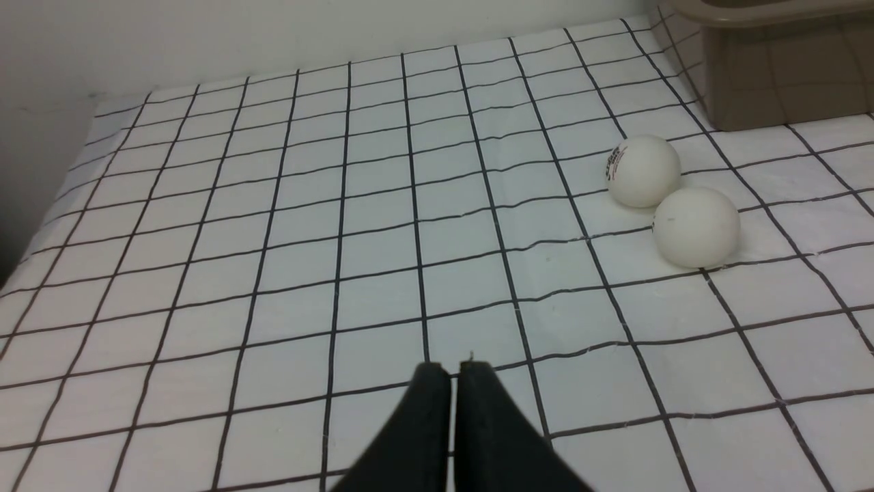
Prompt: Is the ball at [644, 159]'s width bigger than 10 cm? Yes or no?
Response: No.

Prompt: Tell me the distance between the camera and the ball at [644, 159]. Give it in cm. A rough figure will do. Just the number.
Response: 35

